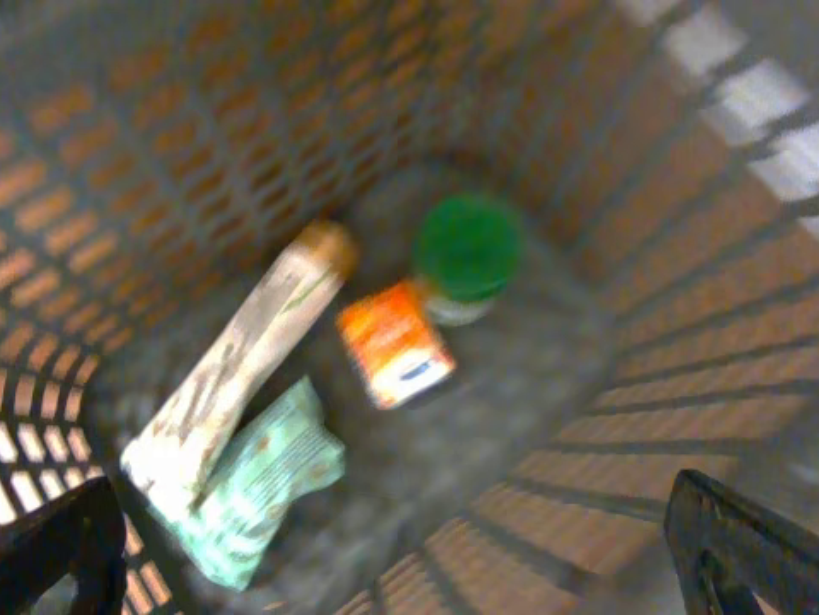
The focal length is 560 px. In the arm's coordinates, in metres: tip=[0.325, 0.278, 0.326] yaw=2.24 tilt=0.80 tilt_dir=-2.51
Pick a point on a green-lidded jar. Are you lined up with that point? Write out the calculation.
Green-lidded jar: pixel (468, 240)
Where the gripper would land if it went straight down: (380, 506)
Offset right in the picture ≈ 0.052 m
Offset up in the picture ≈ 0.159 m
Picture right, in the arm's axes = (cos(yaw), sin(yaw)) = (cos(2.24), sin(2.24)) = (-0.620, 0.784)
Picture up, in the arm's axes = (-sin(yaw), cos(yaw)) = (-0.784, -0.620)
Move = offset right × picture right + offset up × picture up = 0.052 × (-0.620, 0.784) + 0.159 × (-0.784, -0.620) = (-0.157, -0.058) m
New position = tip + move = (0.325, 0.278) + (-0.157, -0.058) = (0.168, 0.220) m
Length of the move = √((-0.157)² + (-0.058)²) = 0.167 m
Lined up (within 0.02 m)? 0.167 ≥ 0.02, so no
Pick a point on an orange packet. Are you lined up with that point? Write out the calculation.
Orange packet: pixel (400, 352)
Where the gripper would land if it went straight down: (380, 506)
Offset right in the picture ≈ 0.012 m
Offset up in the picture ≈ 0.099 m
Picture right, in the arm's axes = (cos(yaw), sin(yaw)) = (cos(2.24), sin(2.24)) = (-0.620, 0.784)
Picture up, in the arm's axes = (-sin(yaw), cos(yaw)) = (-0.784, -0.620)
Move = offset right × picture right + offset up × picture up = 0.012 × (-0.620, 0.784) + 0.099 × (-0.784, -0.620) = (-0.085, -0.052) m
New position = tip + move = (0.325, 0.278) + (-0.085, -0.052) = (0.240, 0.226) m
Length of the move = √((-0.085)² + (-0.052)²) = 0.100 m
Lined up (within 0.02 m)? 0.100 ≥ 0.02, so no
